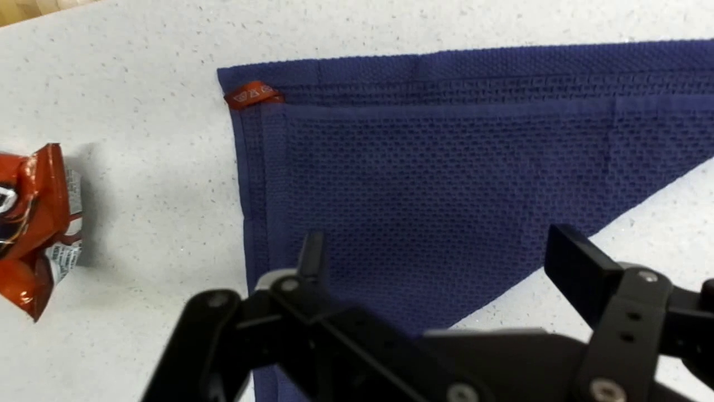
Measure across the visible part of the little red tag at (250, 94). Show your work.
Actual span: about 3.4 cm
Endpoints: (225, 99), (276, 90)
Span in the image = sqrt((276 - 225)^2 + (99 - 90)^2) = 52 px
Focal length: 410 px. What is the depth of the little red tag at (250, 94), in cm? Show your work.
Depth = focal length * actual span / span in the image = 410 * 3.4 / 52 = 26.8 cm
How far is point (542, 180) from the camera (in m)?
0.266
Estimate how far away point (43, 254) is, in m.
0.283
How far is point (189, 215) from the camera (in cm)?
31.2
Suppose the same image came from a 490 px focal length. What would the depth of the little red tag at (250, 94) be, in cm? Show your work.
Depth = focal length * actual span / span in the image = 490 * 3.4 / 52 = 32.0 cm
